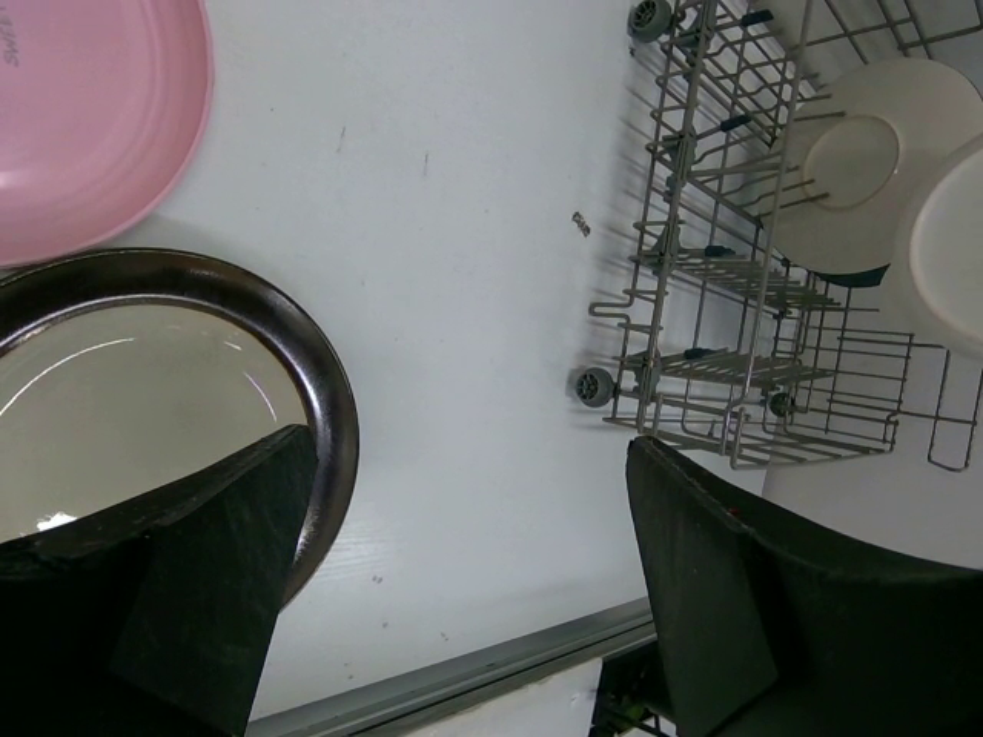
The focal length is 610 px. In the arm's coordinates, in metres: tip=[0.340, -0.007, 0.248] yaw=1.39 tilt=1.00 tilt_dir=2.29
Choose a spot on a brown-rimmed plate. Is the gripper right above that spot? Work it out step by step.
Brown-rimmed plate: pixel (155, 384)
Where the gripper would land: (179, 354)
Error right in the picture ≈ -0.012 m
Error up in the picture ≈ -0.014 m
Picture right, in the arm's axes = (cos(yaw), sin(yaw)) = (cos(1.39), sin(1.39)) = (0.180, 0.984)
Picture up, in the arm's axes = (-sin(yaw), cos(yaw)) = (-0.984, 0.180)
Move = error right × picture right + error up × picture up = -0.012 × (0.180, 0.984) + (-0.014) × (-0.984, 0.180) = (0.012, -0.014) m
Target = tip + move = (0.340, -0.007) + (0.012, -0.014) = (0.352, -0.021) m
Length of the move = √(0.012² + (-0.014)²) = 0.018 m
Lined up (within 0.02 m)? 0.018 < 0.02, so yes
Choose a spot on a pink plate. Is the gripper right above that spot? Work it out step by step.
Pink plate: pixel (92, 123)
Where the gripper would land: (179, 354)
Error right in the picture ≈ -0.028 m
Error up in the picture ≈ 0.110 m
Picture right, in the arm's axes = (cos(yaw), sin(yaw)) = (cos(1.39), sin(1.39)) = (0.180, 0.984)
Picture up, in the arm's axes = (-sin(yaw), cos(yaw)) = (-0.984, 0.180)
Move = error right × picture right + error up × picture up = -0.028 × (0.180, 0.984) + 0.110 × (-0.984, 0.180) = (-0.113, -0.008) m
Target = tip + move = (0.340, -0.007) + (-0.113, -0.008) = (0.227, -0.015) m
Length of the move = √((-0.113)² + (-0.008)²) = 0.113 m
Lined up (within 0.02 m)? 0.113 ≥ 0.02, so no
